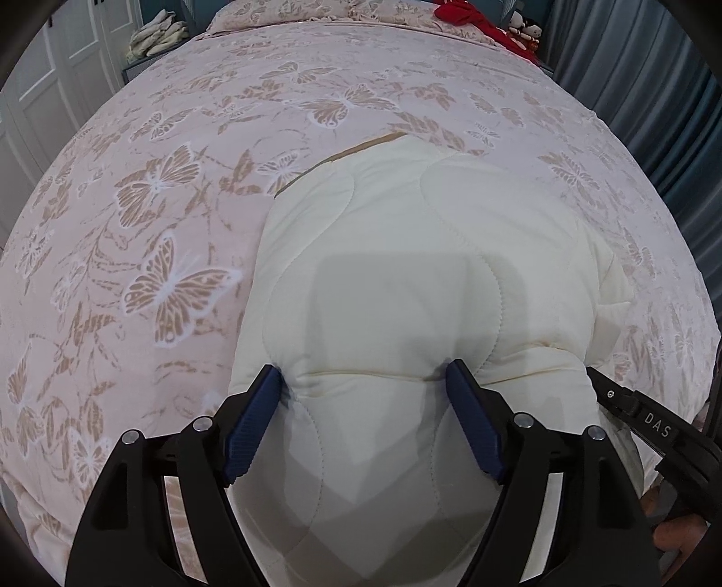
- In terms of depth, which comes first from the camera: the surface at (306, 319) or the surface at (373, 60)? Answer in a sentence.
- Pretty sure it's the surface at (306, 319).
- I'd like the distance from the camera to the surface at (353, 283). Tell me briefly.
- Estimated at 11.8 centimetres.
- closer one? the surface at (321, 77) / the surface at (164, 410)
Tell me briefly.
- Looks like the surface at (164, 410).
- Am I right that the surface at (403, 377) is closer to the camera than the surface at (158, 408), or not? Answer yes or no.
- Yes
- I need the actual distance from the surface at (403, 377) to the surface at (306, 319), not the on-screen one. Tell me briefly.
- approx 4.6 centimetres
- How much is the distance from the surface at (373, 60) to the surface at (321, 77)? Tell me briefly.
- roughly 17.7 centimetres
